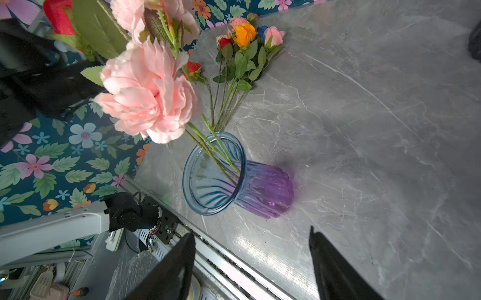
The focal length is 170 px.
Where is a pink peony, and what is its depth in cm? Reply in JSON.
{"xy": [152, 100], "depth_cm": 11.8}
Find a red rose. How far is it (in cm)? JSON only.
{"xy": [224, 41], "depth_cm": 61.3}
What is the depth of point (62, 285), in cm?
66.5
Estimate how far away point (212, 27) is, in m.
0.81
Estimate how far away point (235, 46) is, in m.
0.58
